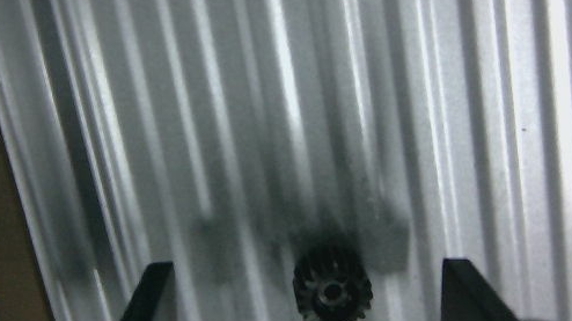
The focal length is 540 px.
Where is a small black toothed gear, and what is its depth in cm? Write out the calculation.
Position in the image: (331, 284)
Edges: (297, 305), (365, 273)
Size in pixels = sqrt((365 - 297)^2 + (305 - 273)^2) = 75 px
Real size: about 2.1 cm
Distance from the camera = focal length * real size / size in pixels = 540 * 2.1 / 75 = 15.1 cm
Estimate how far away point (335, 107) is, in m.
0.15
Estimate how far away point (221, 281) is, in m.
0.16
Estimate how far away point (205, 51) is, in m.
0.15
